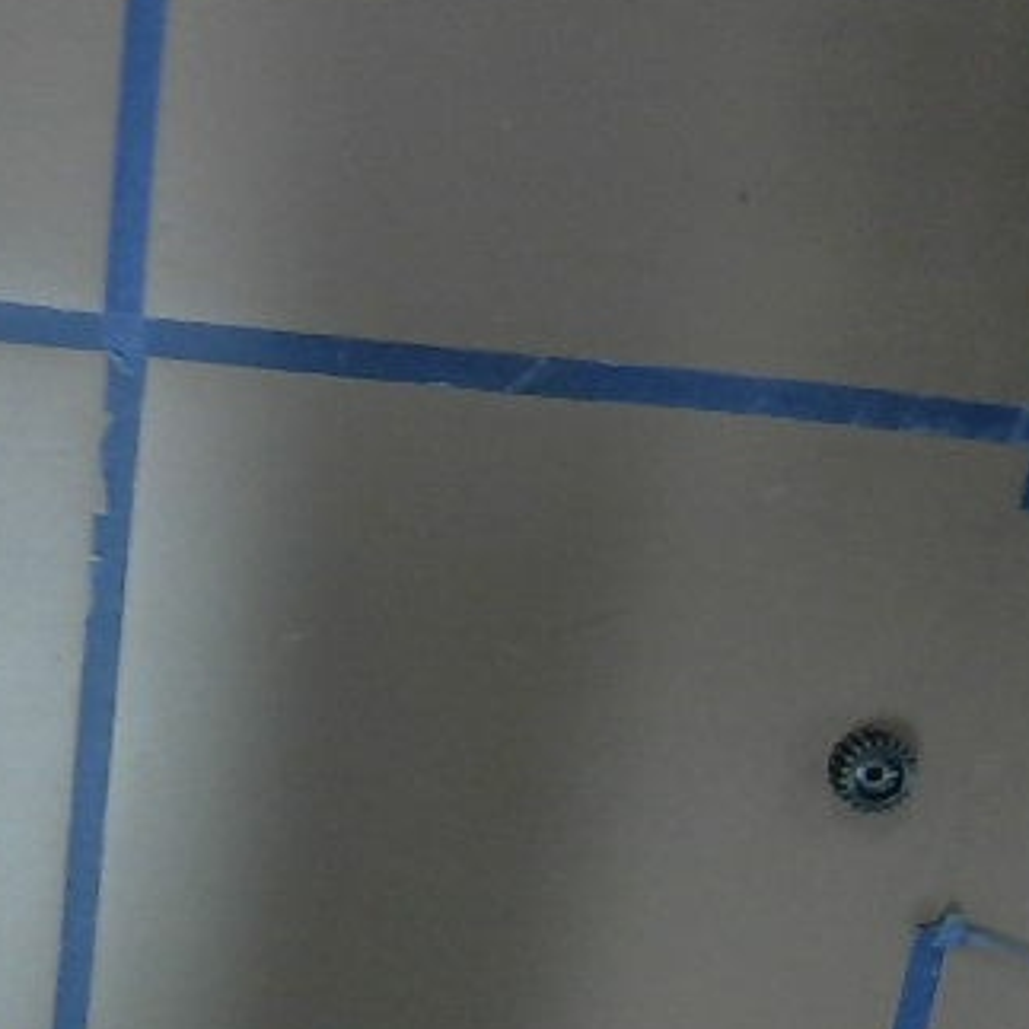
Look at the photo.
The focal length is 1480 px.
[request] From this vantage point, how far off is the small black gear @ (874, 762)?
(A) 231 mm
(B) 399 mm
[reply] (B)
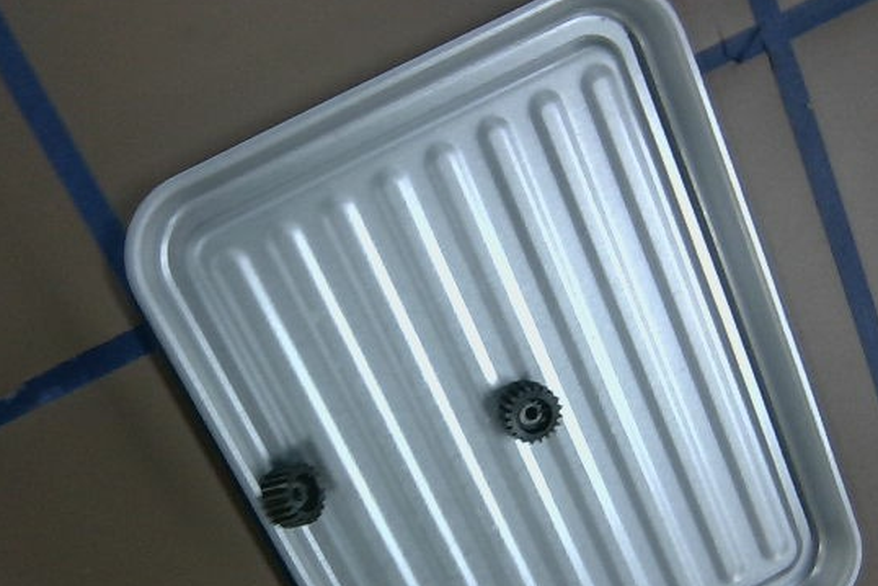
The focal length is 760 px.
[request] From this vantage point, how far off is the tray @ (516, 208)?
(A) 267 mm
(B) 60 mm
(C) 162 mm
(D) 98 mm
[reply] (A)
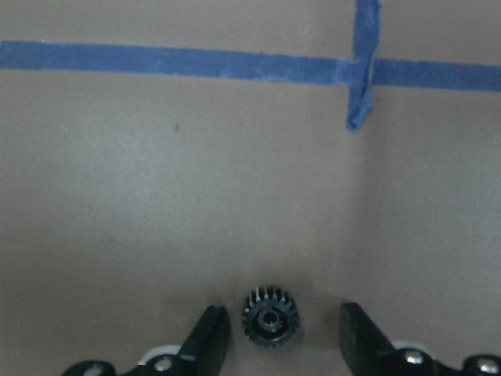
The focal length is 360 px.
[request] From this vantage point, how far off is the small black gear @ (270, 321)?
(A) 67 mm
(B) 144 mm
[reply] (B)
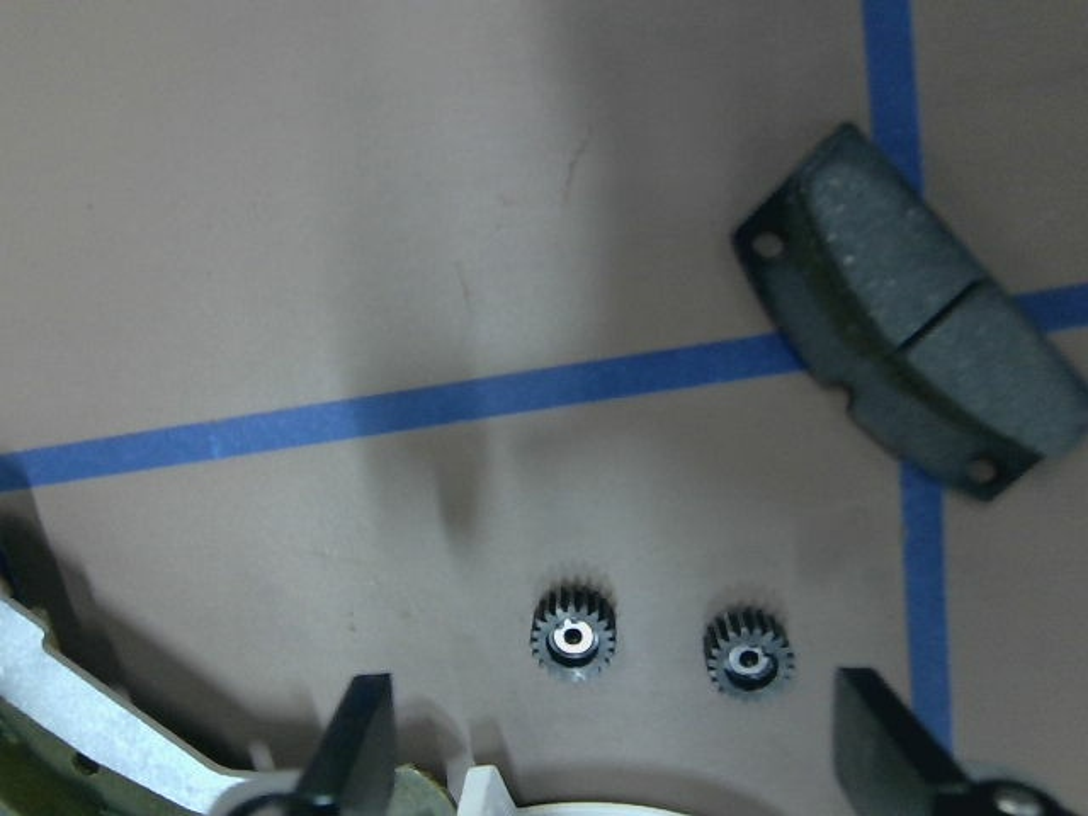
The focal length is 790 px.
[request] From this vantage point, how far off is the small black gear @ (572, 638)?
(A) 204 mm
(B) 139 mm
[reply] (A)
